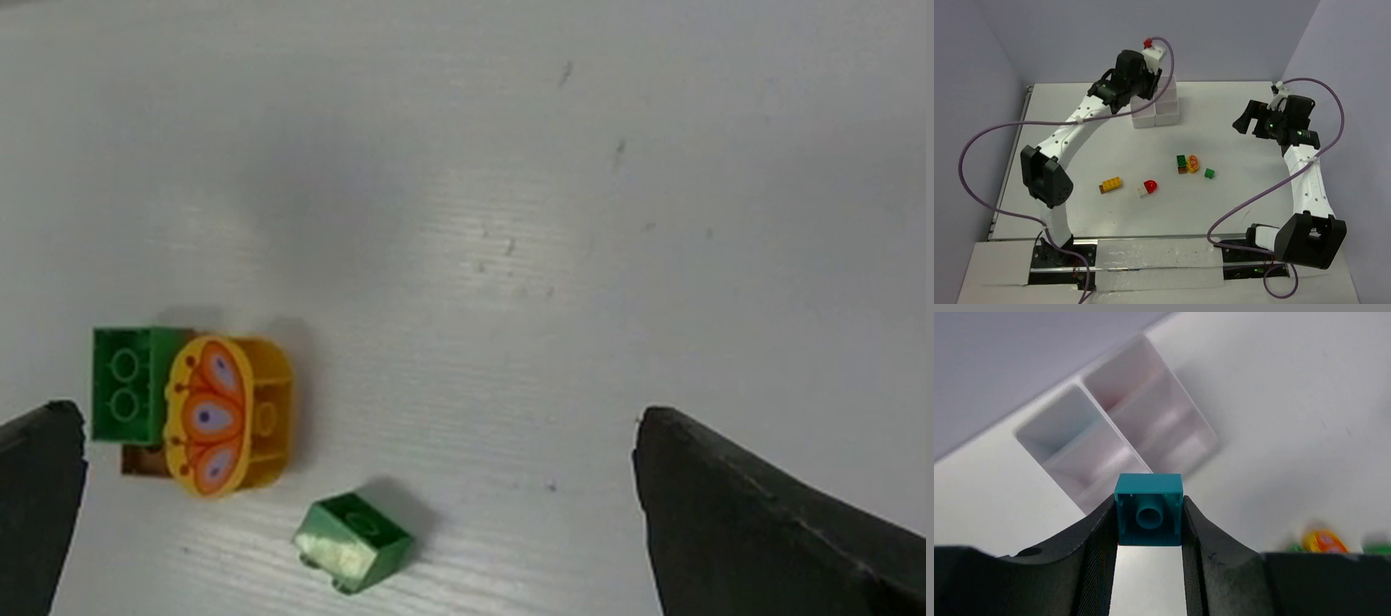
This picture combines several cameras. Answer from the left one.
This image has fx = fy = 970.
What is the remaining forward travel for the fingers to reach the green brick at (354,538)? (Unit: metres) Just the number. 0.077
